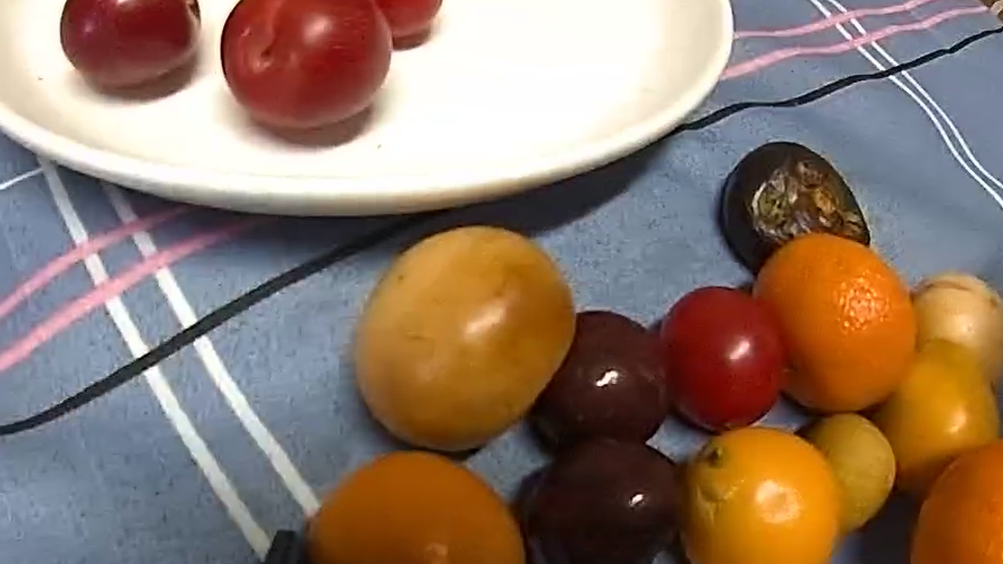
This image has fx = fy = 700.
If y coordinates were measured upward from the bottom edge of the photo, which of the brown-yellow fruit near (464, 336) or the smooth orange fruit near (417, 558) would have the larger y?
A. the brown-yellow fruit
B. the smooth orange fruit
A
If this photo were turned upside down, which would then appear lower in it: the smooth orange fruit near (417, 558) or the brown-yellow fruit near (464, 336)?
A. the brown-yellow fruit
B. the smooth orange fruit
A
